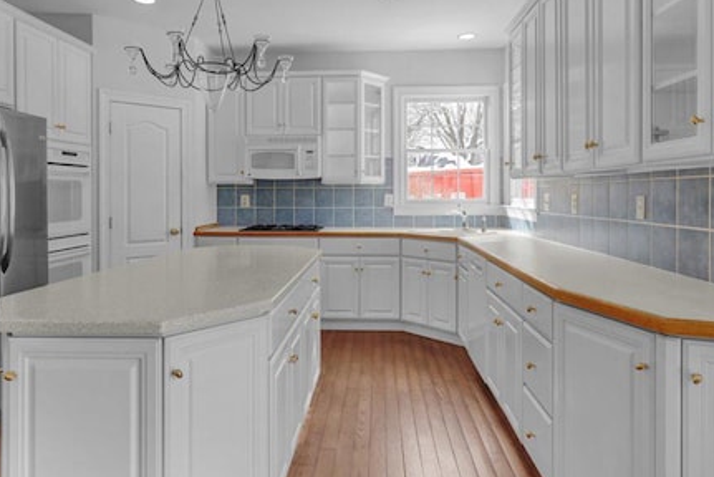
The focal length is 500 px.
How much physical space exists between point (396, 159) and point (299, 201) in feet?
3.45

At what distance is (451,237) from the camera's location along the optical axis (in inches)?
157

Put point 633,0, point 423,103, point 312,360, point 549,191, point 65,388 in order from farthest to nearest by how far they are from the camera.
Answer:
point 423,103
point 549,191
point 312,360
point 633,0
point 65,388

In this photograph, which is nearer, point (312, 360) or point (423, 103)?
point (312, 360)

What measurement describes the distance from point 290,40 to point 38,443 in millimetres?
3906

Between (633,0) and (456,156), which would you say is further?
(456,156)

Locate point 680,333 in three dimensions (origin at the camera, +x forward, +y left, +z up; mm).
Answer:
(1370, -860, -251)

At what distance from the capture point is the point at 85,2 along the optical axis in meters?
3.54

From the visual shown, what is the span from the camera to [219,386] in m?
1.51

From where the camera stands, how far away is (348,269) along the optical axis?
14.6 ft

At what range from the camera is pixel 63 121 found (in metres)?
3.41

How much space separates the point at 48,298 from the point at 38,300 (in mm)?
30

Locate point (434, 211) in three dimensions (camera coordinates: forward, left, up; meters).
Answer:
(4.93, -0.76, 0.28)

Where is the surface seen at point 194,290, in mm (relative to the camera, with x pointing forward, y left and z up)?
(1739, 559, -176)

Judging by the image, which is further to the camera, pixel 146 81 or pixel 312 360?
pixel 146 81

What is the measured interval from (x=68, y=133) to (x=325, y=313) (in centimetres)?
246

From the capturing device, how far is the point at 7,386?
1378 millimetres

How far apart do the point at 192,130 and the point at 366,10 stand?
1921 mm

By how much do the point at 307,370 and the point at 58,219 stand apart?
6.61 feet

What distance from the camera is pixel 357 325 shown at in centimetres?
453

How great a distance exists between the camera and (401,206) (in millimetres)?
4964

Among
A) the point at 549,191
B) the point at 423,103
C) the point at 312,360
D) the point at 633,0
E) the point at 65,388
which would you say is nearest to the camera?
the point at 65,388

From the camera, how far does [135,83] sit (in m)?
4.05
